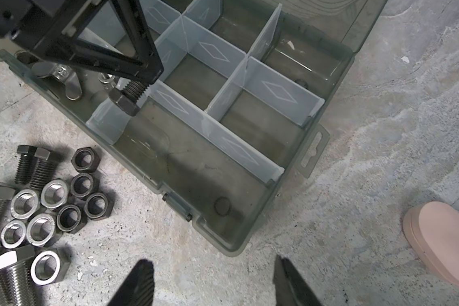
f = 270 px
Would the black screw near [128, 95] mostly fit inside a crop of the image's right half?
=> no
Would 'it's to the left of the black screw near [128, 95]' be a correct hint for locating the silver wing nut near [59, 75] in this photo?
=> yes
